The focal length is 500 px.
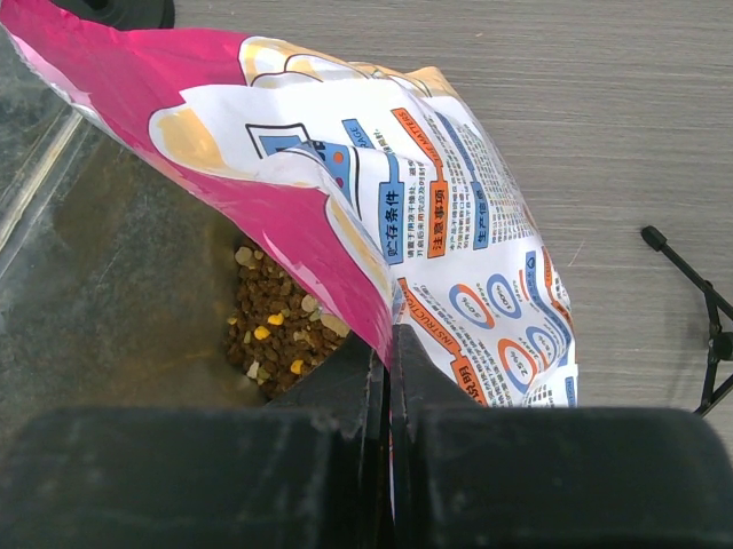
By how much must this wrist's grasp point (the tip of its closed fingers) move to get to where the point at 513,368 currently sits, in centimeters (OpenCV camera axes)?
(4.5, 1.6, 2.1)

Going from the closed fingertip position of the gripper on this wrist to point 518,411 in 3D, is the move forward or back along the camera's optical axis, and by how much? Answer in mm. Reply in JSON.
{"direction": "back", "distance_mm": 115}

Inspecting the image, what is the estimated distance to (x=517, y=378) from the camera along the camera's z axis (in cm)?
17.0

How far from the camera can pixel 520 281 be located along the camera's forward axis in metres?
0.192

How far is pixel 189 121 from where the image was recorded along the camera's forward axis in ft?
0.446

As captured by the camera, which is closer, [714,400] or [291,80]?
[291,80]

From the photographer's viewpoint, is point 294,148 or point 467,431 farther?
point 294,148

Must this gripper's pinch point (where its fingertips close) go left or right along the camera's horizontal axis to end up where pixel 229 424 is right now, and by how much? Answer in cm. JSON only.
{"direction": "left", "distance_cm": 1.7}

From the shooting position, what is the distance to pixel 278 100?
161mm

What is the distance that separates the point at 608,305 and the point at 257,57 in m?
0.363

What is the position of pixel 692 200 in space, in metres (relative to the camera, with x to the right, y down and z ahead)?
(0.290, -0.066, 0.419)

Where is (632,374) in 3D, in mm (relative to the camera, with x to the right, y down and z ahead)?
(229, 86, 409)

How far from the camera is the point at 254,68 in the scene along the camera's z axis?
163mm

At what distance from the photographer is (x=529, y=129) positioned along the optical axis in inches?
16.96

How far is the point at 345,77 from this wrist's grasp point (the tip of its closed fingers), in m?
0.096

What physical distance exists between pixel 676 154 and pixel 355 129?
1.255 ft

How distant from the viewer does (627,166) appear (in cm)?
42.4

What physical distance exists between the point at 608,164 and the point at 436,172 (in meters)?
0.315

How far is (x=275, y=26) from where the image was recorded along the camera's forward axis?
44.8cm

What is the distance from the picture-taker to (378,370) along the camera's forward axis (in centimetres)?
10.5

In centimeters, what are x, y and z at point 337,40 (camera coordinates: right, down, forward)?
(-2.6, -21.0, 44.5)

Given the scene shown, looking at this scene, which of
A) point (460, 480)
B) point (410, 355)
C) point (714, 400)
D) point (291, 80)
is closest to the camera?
point (460, 480)

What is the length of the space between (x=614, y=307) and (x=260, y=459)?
0.441m

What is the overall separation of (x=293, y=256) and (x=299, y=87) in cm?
8.5

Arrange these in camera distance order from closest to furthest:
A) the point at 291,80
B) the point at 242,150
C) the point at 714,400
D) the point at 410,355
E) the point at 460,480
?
the point at 460,480
the point at 410,355
the point at 242,150
the point at 291,80
the point at 714,400

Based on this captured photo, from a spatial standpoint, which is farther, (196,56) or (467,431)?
(196,56)
